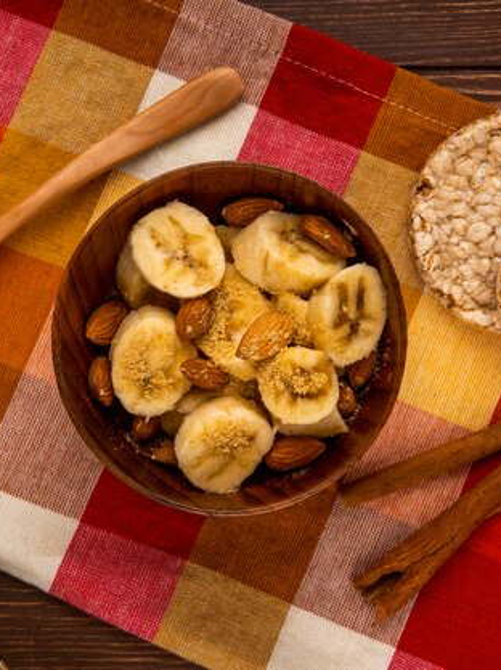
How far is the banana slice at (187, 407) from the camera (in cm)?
72.2
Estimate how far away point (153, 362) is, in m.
0.71
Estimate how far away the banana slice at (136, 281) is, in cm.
72.5
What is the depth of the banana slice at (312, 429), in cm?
72.0
